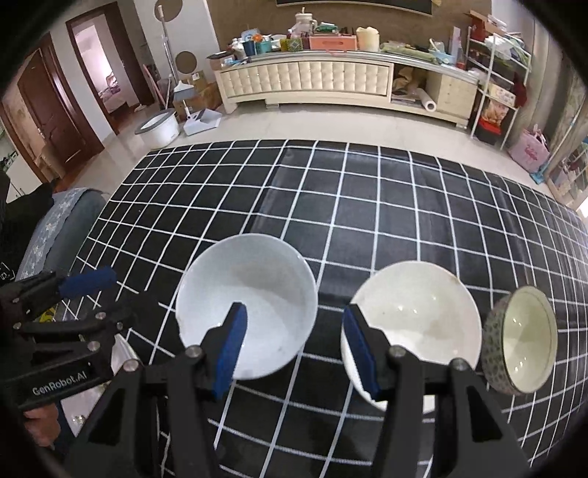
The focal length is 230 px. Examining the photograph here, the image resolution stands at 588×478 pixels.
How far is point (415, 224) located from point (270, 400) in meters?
0.24

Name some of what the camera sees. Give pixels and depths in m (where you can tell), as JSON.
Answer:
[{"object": "patterned bowl", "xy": [522, 342]}, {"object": "large white bowl", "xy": [246, 294], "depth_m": 0.194}]

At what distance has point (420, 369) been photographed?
6.1 centimetres

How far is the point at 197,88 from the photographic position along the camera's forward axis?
1.24 metres

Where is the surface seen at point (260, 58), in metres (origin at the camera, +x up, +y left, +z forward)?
(1.155, 0.205, 0.977)

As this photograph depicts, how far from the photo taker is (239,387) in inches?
6.67

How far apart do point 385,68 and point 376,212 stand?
4.152 feet

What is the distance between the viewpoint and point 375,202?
10.08 inches

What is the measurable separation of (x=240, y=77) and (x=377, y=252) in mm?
1499

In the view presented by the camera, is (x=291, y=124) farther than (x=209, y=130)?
No

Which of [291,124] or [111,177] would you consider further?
[111,177]

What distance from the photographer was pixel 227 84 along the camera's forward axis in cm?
116.6

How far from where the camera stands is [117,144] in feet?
5.49

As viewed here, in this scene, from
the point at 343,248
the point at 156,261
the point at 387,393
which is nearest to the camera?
the point at 387,393

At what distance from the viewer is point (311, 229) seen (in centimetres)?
24.5

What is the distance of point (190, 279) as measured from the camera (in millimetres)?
172

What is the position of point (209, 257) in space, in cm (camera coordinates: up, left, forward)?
(-0.7, 7.3, 18.2)

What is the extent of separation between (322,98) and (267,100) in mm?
362
